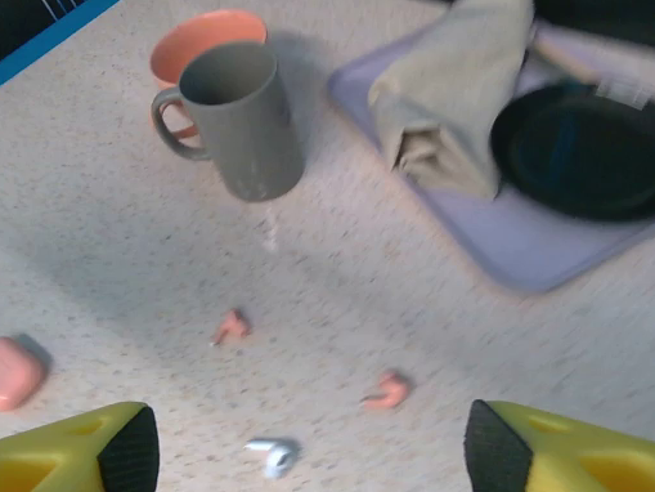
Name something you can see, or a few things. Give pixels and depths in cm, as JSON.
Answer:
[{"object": "white earbud", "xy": [273, 454], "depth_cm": 32.5}]

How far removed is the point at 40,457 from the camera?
0.221ft

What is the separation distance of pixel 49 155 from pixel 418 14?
1.447 ft

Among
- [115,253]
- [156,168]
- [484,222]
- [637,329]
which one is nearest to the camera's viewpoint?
[637,329]

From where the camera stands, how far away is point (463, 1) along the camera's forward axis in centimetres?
50.0

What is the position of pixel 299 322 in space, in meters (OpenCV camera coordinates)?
(-0.021, 0.057, 0.377)

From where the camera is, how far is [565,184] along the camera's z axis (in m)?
0.393

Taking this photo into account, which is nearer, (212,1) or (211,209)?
(211,209)

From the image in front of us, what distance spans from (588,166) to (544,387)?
18.1 centimetres

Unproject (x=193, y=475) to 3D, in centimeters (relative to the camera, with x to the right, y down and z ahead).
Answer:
(-8.8, 15.0, 32.6)

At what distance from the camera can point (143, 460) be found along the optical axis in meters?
0.085

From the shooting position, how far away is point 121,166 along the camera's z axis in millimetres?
505

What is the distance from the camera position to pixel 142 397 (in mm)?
361

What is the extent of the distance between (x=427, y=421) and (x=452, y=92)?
0.931 feet

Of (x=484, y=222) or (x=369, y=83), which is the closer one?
(x=484, y=222)

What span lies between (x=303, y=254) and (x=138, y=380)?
6.24 inches

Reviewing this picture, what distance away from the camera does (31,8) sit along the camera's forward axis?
2.262 ft

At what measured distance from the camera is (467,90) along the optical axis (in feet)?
1.483
